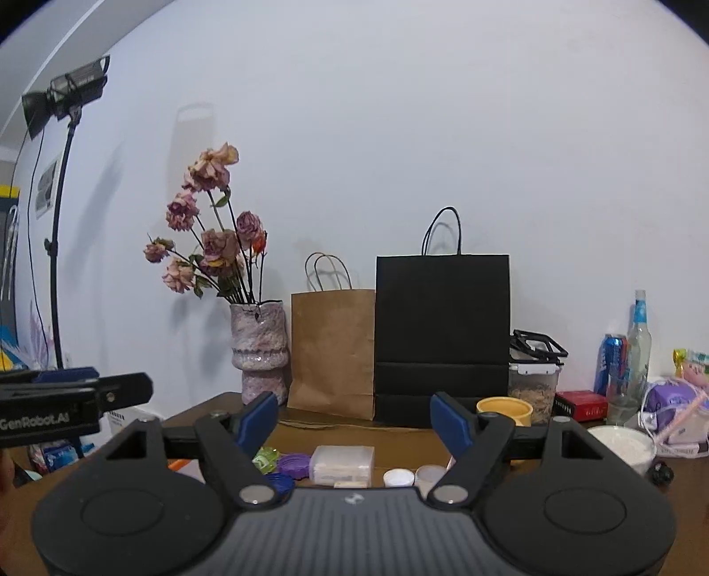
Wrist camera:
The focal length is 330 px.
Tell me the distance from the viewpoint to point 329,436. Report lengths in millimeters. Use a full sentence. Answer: Seen from the camera, point 329,436 lies at a depth of 470 millimeters.
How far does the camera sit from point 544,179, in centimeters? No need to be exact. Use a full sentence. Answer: Point 544,179 is at a depth of 59 centimeters.
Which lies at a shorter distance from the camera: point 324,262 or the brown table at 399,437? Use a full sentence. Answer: Of the two, point 324,262 and the brown table at 399,437, the one nearest the camera is the brown table at 399,437.
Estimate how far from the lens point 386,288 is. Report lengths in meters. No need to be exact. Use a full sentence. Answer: The camera is separated from point 386,288 by 0.61 meters.
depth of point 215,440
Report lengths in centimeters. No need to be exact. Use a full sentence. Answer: Seen from the camera, point 215,440 lies at a depth of 8 centimeters.
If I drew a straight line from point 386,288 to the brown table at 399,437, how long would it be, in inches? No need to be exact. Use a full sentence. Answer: The segment joining point 386,288 and the brown table at 399,437 has a length of 11 inches.
